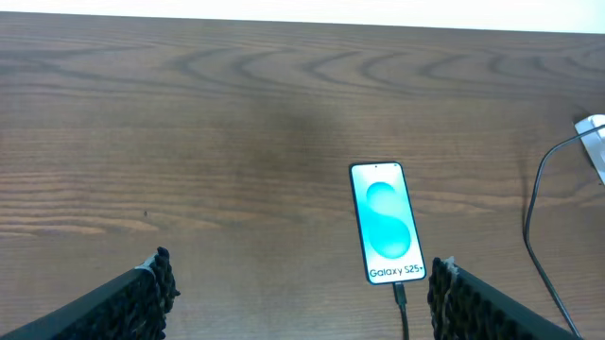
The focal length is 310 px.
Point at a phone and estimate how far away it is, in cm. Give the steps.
Pixel: (393, 260)
Opposite edges: (376, 162), (397, 280)
Apparent size = √((397 − 376)² + (280 − 162)²) = 120 px
Physical size ≈ 15.5 cm
Distance = focal length × physical size / apparent size = 310 × 15.5 / 120 = 40.0 cm
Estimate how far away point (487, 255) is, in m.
0.404
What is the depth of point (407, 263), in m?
0.379
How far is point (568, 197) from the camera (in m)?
0.454
